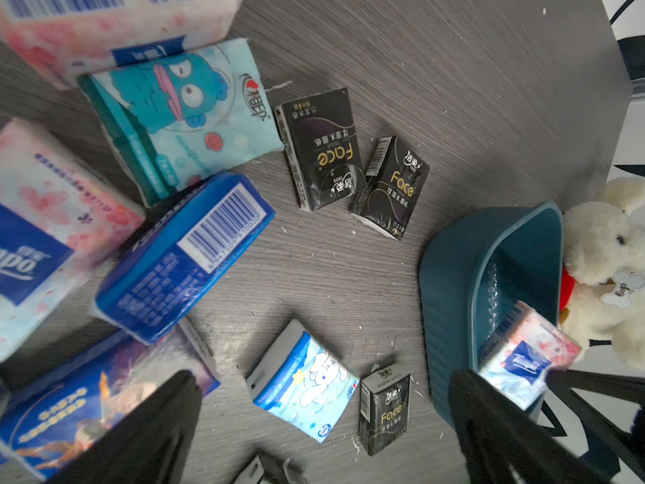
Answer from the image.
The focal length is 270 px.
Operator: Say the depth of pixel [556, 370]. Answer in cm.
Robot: approx. 23.8cm
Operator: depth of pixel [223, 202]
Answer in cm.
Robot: approx. 11.4cm
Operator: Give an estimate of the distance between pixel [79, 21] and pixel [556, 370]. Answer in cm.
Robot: approx. 36.0cm
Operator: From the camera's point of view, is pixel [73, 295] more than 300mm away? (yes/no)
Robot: no
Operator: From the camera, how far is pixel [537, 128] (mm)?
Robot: approx. 353mm
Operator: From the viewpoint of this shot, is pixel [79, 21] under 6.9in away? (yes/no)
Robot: yes
